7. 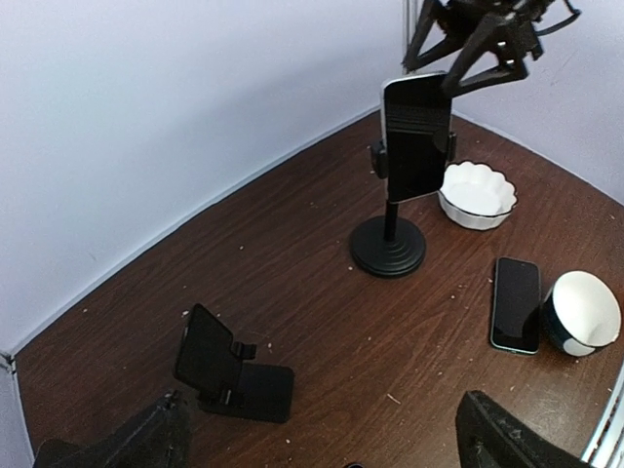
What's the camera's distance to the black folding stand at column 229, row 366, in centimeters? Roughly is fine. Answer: 29
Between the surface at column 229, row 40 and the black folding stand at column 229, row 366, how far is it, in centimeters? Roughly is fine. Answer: 50
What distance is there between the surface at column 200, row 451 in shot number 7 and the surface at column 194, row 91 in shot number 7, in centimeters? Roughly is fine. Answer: 54
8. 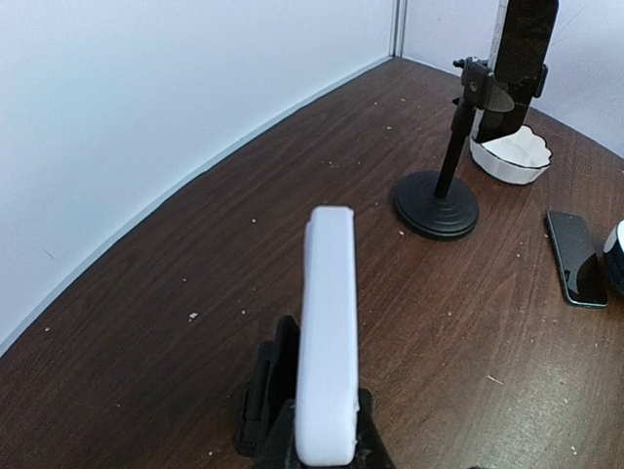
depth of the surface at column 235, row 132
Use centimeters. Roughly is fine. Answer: 51
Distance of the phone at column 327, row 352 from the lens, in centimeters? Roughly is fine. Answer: 7
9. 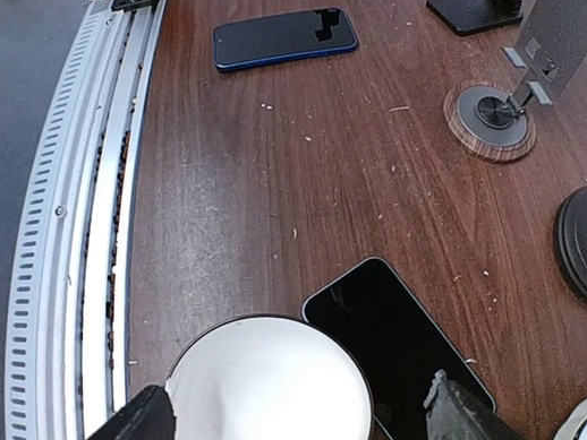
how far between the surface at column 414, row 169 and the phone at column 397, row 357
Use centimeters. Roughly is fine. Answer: 15
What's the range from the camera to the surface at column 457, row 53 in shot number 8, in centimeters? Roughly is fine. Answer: 67
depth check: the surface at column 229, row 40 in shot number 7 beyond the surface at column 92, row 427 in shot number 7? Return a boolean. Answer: true
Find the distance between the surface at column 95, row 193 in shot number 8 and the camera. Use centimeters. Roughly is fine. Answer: 36
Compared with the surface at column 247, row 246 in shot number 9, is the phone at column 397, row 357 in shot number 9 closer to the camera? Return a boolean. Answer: true
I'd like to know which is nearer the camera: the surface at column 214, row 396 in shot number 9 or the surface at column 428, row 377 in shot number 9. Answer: surface at column 214, row 396 in shot number 9
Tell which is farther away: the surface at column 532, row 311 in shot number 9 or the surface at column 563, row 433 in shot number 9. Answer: surface at column 532, row 311 in shot number 9
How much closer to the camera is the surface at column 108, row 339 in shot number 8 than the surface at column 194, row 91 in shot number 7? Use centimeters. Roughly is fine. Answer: 19
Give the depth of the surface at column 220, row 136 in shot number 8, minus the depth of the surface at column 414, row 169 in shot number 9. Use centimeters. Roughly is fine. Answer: 19
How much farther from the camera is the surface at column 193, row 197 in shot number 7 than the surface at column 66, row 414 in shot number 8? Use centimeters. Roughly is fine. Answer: 35
